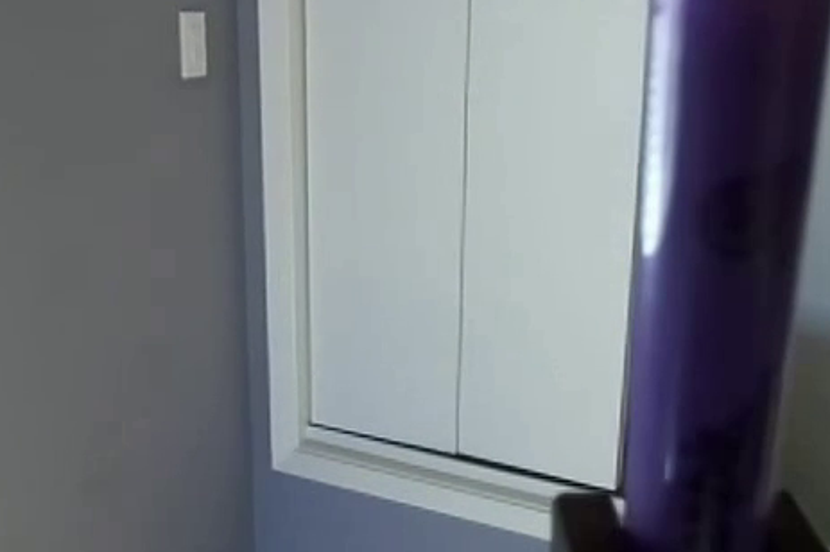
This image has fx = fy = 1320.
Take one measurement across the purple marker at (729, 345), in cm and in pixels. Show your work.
True size ≈ 1.6 cm
Opposite edges: (630, 336), (787, 351)
Size in the image = √((787 − 630)² + (351 − 336)²) = 158 px
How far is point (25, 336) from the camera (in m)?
2.139
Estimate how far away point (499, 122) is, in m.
2.406
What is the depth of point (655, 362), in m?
0.136
